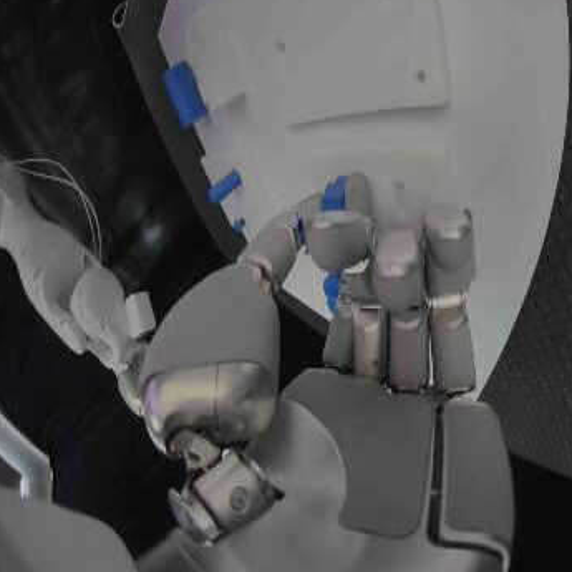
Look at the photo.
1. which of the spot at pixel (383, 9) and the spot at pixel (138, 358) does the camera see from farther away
the spot at pixel (138, 358)
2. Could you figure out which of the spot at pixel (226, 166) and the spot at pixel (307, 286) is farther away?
the spot at pixel (307, 286)
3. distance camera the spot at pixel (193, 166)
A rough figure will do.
44 cm
